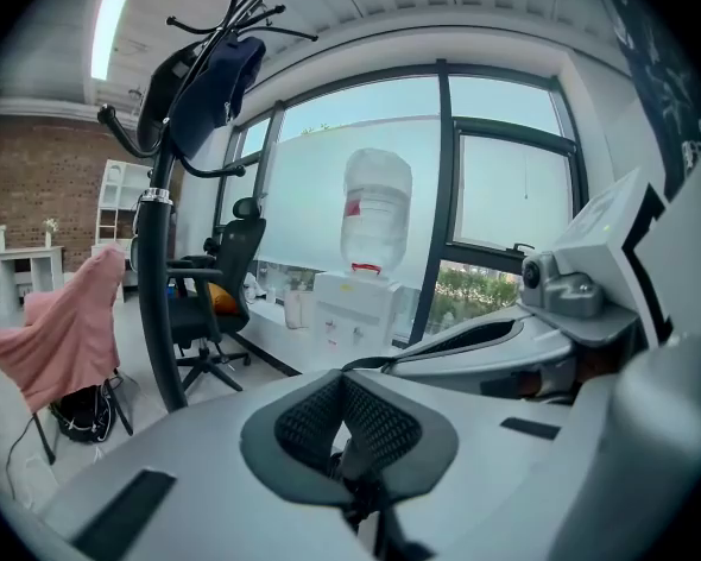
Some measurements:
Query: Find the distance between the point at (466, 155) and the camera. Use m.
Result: 0.872 m
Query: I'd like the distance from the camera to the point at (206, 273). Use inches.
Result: 24.0 in
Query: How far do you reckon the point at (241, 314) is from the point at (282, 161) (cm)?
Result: 156.4 cm
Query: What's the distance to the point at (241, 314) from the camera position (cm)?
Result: 91.2 cm
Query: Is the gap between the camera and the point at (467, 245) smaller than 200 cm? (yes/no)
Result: yes
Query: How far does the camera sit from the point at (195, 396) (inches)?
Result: 28.1 in
